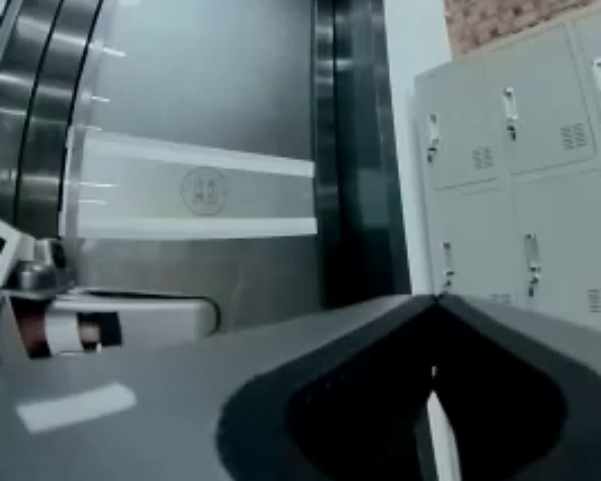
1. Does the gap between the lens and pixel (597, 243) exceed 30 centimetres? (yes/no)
yes
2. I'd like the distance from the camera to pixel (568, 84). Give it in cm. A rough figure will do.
55 centimetres
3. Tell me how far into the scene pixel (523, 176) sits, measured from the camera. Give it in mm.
712 millimetres
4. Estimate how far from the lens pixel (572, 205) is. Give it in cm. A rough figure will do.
62 centimetres
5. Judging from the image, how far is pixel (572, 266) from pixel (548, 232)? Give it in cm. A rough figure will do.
10 centimetres
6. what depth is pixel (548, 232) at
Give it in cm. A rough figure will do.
69 centimetres
